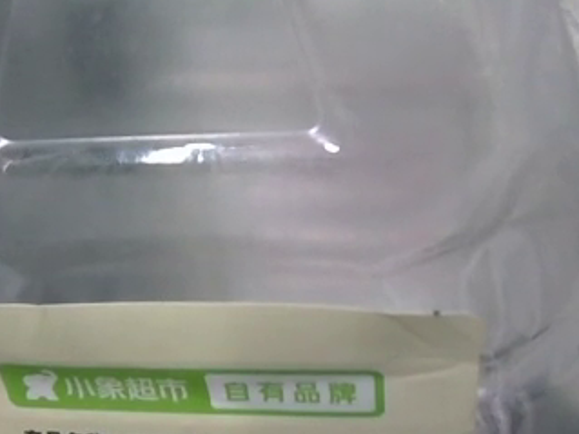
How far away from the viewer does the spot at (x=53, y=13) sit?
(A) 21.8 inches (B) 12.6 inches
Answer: B
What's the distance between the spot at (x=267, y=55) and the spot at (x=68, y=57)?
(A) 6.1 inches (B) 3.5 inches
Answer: B
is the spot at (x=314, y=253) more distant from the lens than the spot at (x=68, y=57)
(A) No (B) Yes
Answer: A
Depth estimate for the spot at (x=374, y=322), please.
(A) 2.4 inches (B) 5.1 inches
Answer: A
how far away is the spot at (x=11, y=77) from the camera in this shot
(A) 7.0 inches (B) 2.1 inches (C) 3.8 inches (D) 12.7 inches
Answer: D
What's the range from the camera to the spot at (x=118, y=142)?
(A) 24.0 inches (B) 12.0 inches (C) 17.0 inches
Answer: B
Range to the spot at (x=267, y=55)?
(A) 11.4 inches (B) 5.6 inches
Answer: A
